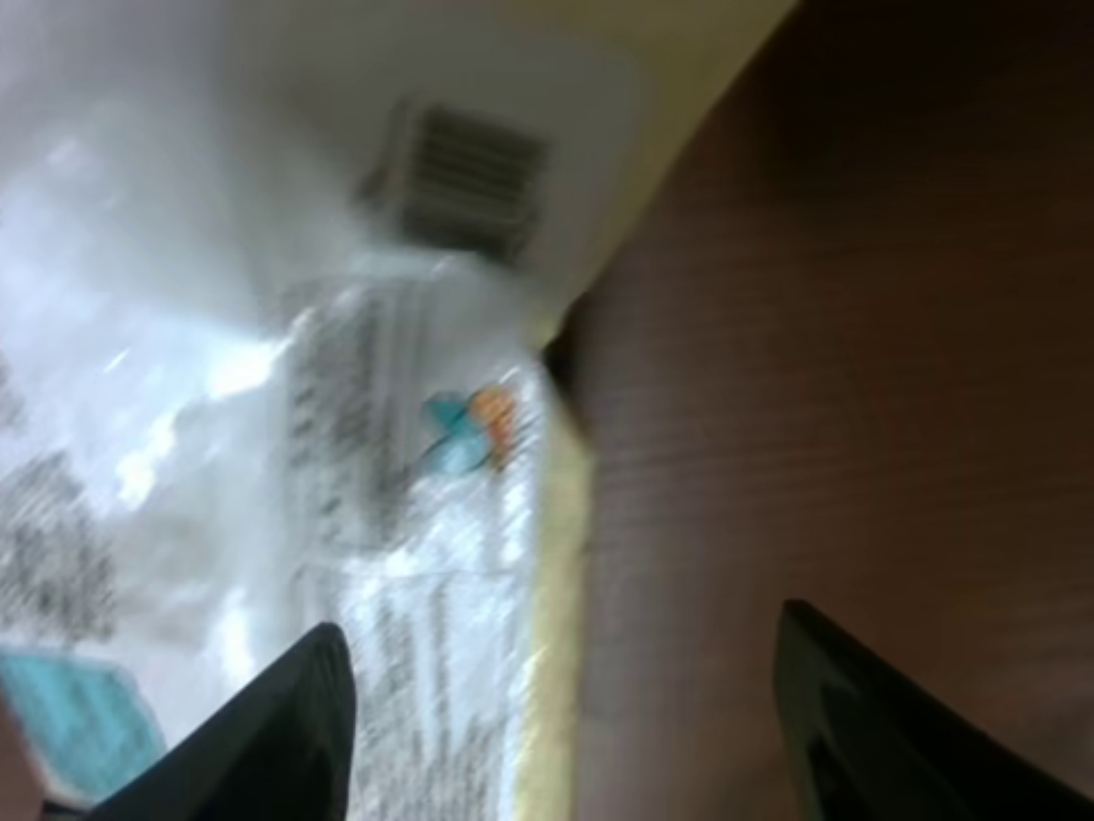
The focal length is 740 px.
Determine the physical width of the printed barcode.
Answer: approx. 2 centimetres
